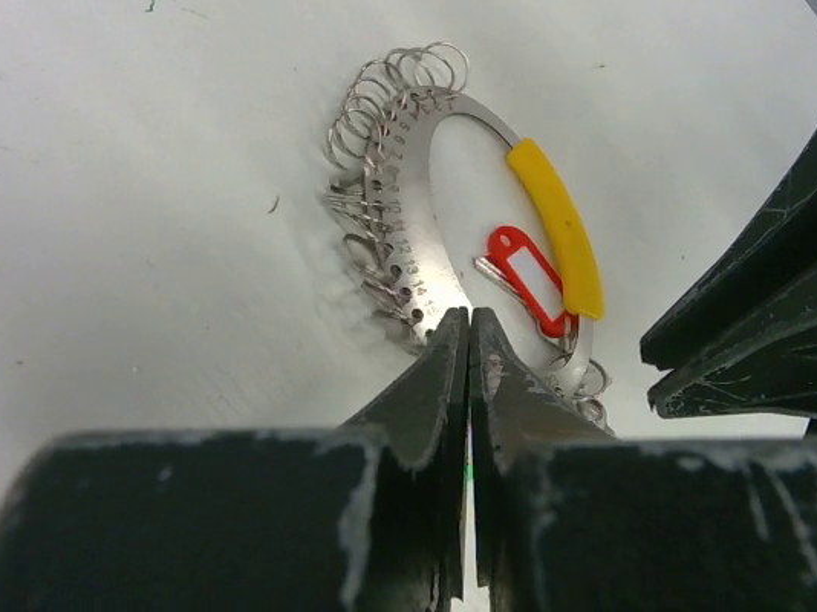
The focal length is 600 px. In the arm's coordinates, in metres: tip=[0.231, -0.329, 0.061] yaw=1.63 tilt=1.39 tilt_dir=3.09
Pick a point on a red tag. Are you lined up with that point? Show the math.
Red tag: at (511, 251)
Going straight down, the gripper lands at: (388, 370)
Gap right in the picture ≈ 0.046 m
Gap up in the picture ≈ 0.052 m
Picture right, in the arm's axes = (cos(yaw), sin(yaw)) = (cos(1.63), sin(1.63)) = (-0.059, 0.998)
Picture up, in the arm's axes = (-sin(yaw), cos(yaw)) = (-0.998, -0.059)
Move = gap right * picture right + gap up * picture up = 0.046 * (-0.059, 0.998) + 0.052 * (-0.998, -0.059) = (-0.055, 0.043) m
Target = tip + move = (0.231, -0.329) + (-0.055, 0.043) = (0.176, -0.286) m
Length of the move = sqrt((-0.055)^2 + 0.043^2) = 0.070 m
Lined up (within 0.02 m)? 0.070 >= 0.02, so no
